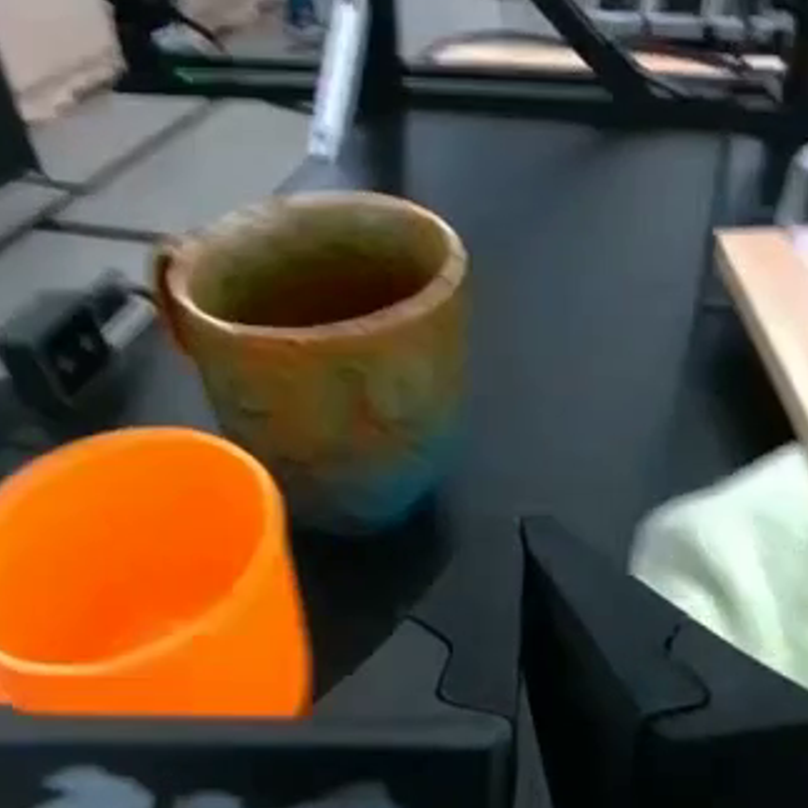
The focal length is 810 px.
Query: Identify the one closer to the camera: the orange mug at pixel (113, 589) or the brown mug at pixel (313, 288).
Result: The orange mug
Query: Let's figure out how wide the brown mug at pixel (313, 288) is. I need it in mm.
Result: 92 mm
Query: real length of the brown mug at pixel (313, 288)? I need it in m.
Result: 0.129 m
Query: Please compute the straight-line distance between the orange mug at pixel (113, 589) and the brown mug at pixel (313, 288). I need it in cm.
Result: 13.9 cm
